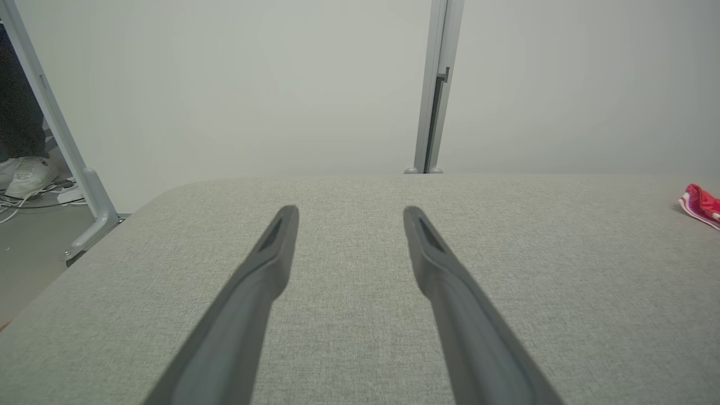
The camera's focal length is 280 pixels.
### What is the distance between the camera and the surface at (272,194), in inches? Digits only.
16.4

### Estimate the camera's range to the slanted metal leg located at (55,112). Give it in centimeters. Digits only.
73.3

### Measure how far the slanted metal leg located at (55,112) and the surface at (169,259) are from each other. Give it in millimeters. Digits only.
842

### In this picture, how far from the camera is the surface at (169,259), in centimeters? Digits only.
29.3

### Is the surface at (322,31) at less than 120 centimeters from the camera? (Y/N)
Y

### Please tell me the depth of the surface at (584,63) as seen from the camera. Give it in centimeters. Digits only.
63.2

